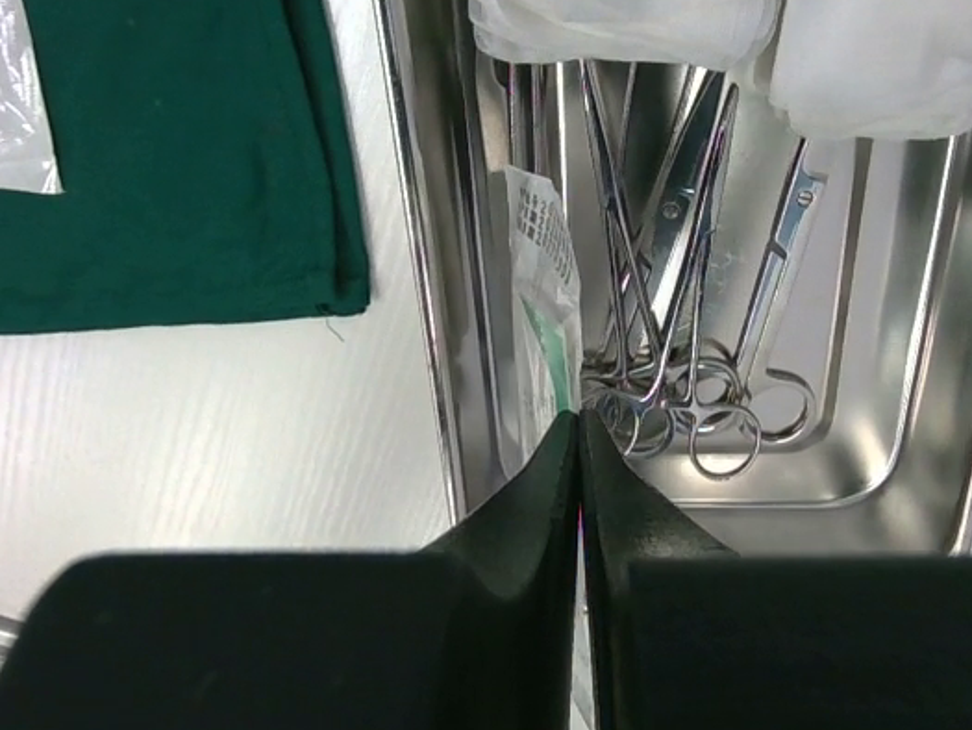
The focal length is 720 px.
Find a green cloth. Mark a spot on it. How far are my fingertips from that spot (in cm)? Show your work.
Where the fingertips would meet: pixel (579, 423), depth ~ 14.9 cm
Green cloth: pixel (208, 208), depth ~ 22.5 cm
Ahead = object depth - fingertip depth = 22.5 - 14.9 = 7.6 cm
Right of the fingertips ~ -11.8 cm
Down from the fingertips ~ -5.7 cm
Straight-line distance = sqrt(ahead**2 + right**2 + down**2) = sqrt(7.6**2 + (-11.8)**2 + (-5.7)**2) = 15.1 cm
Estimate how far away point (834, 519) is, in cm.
26.3
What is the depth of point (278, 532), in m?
0.29
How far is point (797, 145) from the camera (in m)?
0.21
